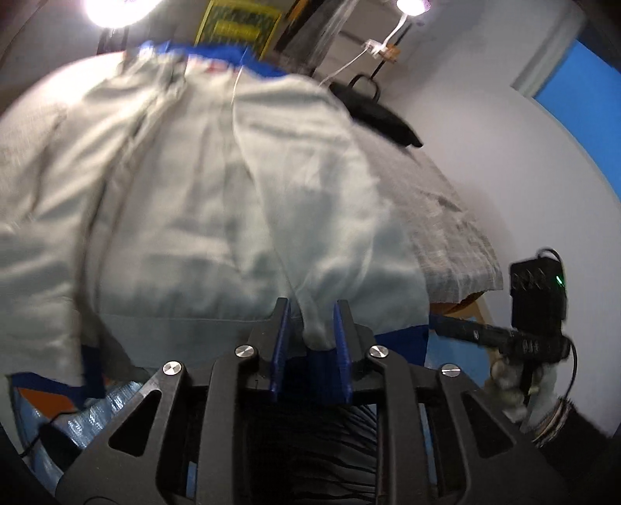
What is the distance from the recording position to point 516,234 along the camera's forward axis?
81.1cm

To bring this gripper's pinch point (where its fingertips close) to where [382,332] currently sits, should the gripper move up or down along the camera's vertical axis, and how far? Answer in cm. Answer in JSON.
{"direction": "down", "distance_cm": 3.8}

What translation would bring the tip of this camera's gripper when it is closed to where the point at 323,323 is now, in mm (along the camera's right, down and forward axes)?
(9, 20, 37)

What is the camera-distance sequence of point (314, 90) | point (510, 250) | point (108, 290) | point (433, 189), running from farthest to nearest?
point (510, 250)
point (433, 189)
point (314, 90)
point (108, 290)

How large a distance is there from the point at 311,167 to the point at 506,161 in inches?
46.19

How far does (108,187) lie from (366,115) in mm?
569

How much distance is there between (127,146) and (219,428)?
248mm

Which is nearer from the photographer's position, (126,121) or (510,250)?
(126,121)

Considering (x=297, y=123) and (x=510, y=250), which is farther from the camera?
(x=510, y=250)

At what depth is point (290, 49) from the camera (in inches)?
30.68

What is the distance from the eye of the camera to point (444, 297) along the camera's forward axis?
29.8 centimetres

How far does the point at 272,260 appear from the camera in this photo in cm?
18.7

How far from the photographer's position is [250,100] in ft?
1.10

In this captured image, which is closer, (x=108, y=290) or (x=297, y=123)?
(x=108, y=290)

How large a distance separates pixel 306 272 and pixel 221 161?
160mm

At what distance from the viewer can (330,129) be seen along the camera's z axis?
0.34 metres

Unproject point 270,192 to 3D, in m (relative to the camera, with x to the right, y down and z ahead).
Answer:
(-0.039, -0.052, 0.222)

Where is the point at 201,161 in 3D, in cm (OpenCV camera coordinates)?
(-11.8, -9.2, 22.7)

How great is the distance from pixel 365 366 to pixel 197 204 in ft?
0.61

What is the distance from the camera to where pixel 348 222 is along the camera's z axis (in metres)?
0.22

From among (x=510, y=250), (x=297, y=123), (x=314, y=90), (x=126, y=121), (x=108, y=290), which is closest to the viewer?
(x=108, y=290)

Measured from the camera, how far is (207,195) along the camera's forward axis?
8.00 inches

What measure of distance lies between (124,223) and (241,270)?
109 mm

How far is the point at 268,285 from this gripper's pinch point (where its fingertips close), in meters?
0.05

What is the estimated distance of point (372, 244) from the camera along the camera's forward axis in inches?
8.34

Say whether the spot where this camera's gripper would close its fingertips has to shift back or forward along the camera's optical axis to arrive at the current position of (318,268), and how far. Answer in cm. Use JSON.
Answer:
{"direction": "forward", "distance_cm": 5.5}

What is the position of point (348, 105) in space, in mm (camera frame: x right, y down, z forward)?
(94, -351, 514)
